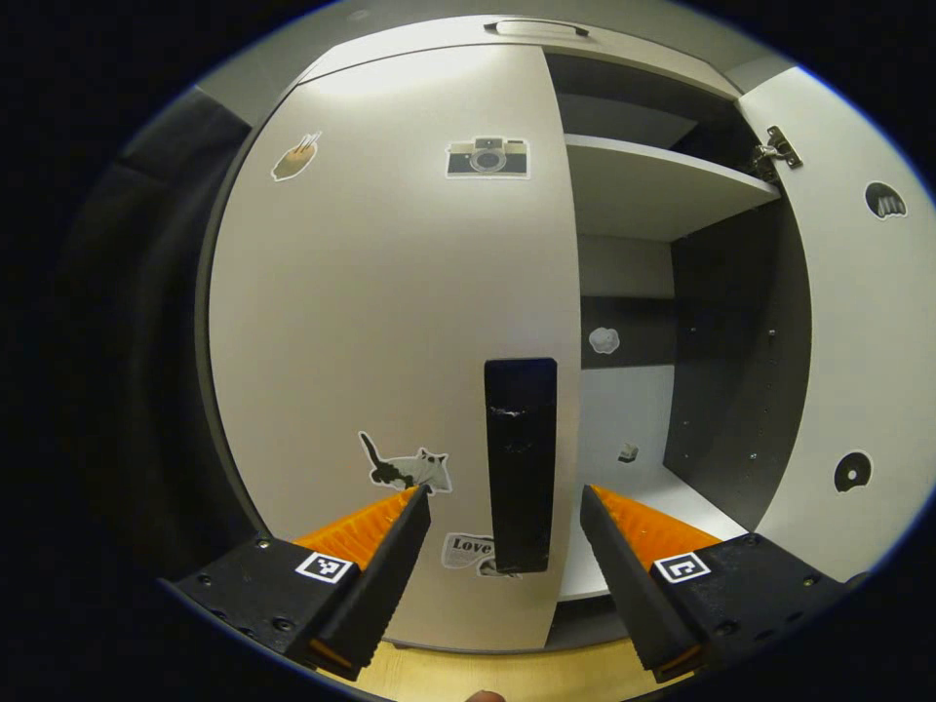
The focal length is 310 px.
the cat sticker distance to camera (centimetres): 16.5
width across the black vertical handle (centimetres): 2.9
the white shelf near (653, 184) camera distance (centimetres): 24.3
